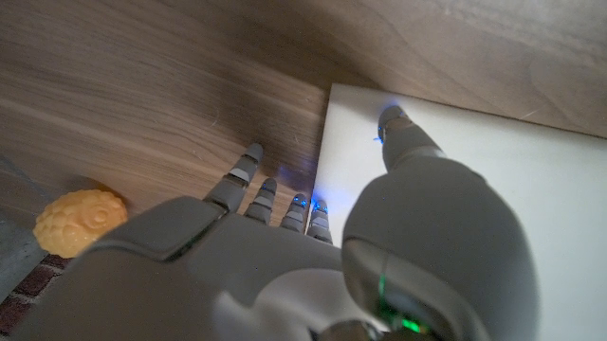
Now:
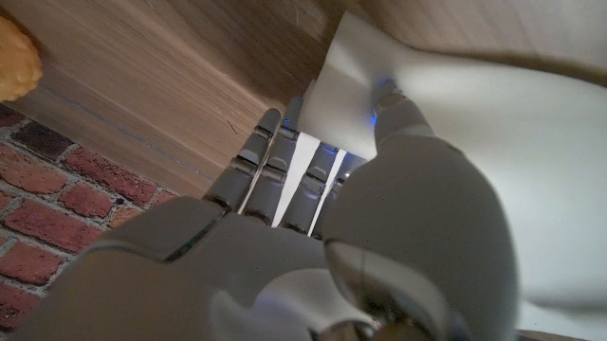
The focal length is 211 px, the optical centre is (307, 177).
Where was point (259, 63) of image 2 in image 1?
[276, 169]
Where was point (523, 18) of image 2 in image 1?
[445, 94]
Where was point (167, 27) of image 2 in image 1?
[210, 166]
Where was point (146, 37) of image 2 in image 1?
[197, 175]
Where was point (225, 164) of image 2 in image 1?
hidden
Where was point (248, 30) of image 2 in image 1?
[264, 153]
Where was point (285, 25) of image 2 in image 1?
[289, 143]
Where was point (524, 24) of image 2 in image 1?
[448, 97]
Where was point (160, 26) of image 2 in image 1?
[206, 167]
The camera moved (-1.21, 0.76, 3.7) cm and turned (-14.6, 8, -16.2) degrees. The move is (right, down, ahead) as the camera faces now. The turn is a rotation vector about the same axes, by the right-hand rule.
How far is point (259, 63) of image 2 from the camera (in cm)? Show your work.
Same point in image 1: (276, 169)
Lens distortion: small, but non-square pixels can throw off triangulation
Depth ~ 15.7 cm
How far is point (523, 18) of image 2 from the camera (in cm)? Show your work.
Same point in image 1: (445, 94)
Lens distortion: small, but non-square pixels can throw off triangulation
Depth ~ 9.3 cm
